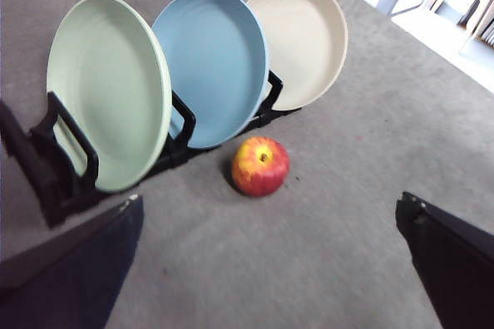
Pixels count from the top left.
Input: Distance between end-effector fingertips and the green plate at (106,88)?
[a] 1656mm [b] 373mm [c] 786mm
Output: b
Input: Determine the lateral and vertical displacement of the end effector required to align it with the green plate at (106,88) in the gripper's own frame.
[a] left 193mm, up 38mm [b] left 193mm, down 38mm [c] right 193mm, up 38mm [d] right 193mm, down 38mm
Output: b
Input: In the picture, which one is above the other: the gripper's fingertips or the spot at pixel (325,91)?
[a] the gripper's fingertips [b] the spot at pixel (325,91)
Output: b
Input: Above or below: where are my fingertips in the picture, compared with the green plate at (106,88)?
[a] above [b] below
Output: b
